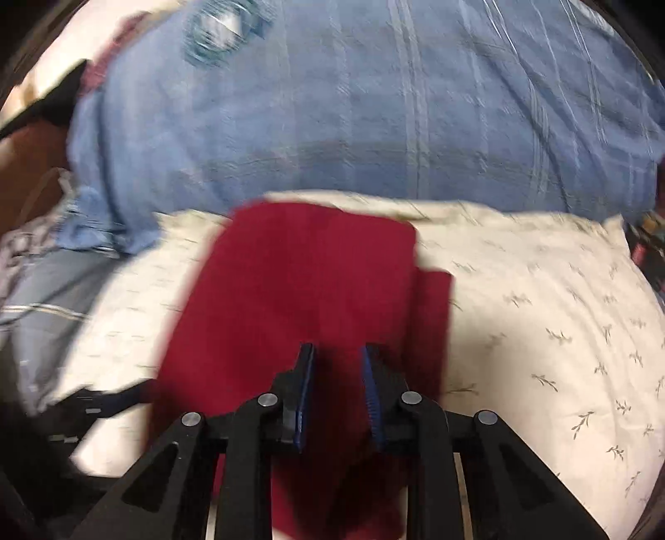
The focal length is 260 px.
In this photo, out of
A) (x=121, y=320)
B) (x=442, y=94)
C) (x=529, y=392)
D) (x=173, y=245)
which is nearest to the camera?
(x=529, y=392)

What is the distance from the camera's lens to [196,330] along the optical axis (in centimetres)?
14.7

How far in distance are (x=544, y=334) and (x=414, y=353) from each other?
111 millimetres

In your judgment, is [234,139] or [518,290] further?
[234,139]

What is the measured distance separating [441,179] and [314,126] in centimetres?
15.4

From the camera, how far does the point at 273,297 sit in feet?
0.547

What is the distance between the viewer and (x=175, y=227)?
0.347 metres

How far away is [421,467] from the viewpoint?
4.9 centimetres

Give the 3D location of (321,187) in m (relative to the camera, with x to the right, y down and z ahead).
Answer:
(-0.018, -0.112, 0.286)

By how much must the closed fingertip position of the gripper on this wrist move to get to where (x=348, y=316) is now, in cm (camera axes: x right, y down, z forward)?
(0.6, -1.6, 2.7)

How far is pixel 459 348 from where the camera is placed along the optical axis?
159 mm

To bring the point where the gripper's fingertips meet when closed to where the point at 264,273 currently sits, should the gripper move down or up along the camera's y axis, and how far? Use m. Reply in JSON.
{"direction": "up", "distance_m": 0.044}

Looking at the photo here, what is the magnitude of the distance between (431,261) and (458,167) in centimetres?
12.0

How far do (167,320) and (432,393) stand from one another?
25.1cm

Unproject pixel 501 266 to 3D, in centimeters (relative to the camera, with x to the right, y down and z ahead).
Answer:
(15.2, -1.6, 20.0)

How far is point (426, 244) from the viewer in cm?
23.6

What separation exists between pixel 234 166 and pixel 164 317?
204mm

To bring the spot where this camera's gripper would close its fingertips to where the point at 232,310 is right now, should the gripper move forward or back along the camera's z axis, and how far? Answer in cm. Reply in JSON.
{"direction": "forward", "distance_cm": 2.8}

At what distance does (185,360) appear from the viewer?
0.134m

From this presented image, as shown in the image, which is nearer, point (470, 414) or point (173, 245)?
point (470, 414)

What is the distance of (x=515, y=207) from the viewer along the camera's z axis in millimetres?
242

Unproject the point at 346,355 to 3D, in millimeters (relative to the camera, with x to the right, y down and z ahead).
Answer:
(6, 40, 138)

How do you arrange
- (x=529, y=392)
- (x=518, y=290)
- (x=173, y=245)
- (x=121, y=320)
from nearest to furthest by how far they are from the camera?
(x=529, y=392) < (x=518, y=290) < (x=121, y=320) < (x=173, y=245)

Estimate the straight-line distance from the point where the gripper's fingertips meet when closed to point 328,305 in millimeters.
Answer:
41

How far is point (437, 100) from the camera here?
0.205 meters

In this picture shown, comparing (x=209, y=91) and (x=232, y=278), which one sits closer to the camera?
(x=232, y=278)
